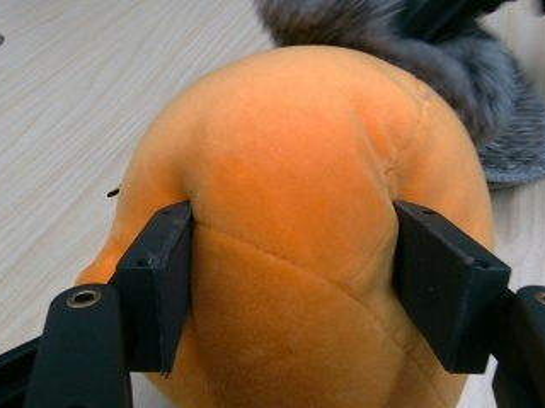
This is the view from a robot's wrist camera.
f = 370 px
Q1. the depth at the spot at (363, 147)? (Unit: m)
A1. about 0.085 metres

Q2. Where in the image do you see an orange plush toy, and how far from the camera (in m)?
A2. (309, 221), 0.080 metres

